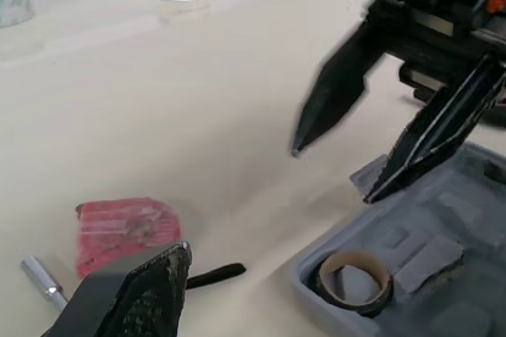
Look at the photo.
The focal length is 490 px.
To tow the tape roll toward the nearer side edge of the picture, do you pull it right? yes
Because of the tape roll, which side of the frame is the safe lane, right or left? left
